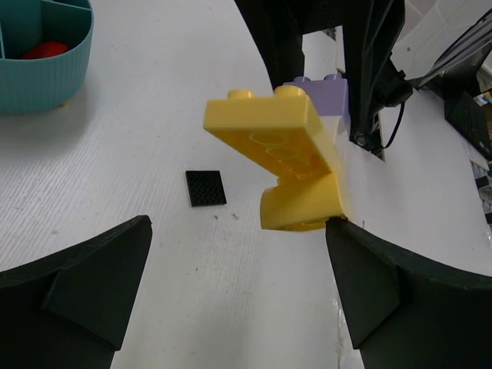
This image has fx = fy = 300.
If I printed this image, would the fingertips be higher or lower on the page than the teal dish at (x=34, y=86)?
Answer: In the image, the fingertips appear lower than the teal dish at (x=34, y=86).
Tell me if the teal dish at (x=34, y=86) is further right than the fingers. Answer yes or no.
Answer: No.
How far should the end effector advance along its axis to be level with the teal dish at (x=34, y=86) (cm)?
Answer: Counting only the direction the gripper points, the teal dish at (x=34, y=86) is ahead of the jaw tips by 15.8 cm.
